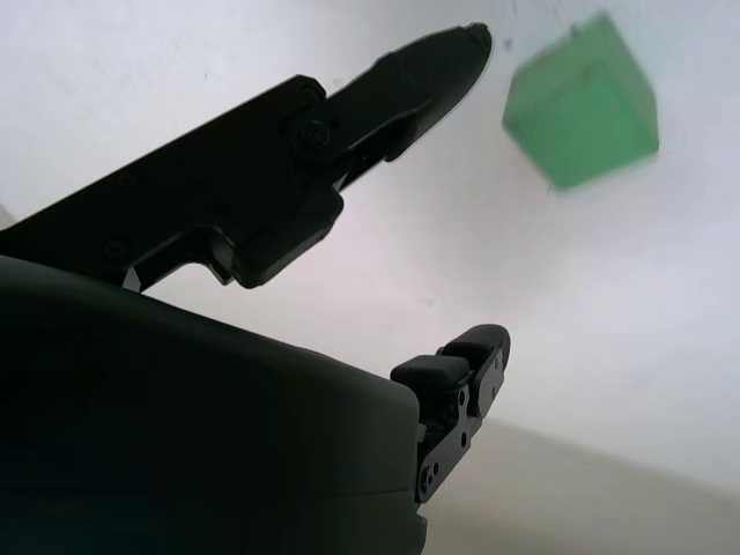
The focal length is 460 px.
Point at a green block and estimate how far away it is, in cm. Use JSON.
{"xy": [582, 103], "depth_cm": 18.8}
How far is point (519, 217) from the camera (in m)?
0.32
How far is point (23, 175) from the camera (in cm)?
52.4
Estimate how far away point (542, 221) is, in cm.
31.3
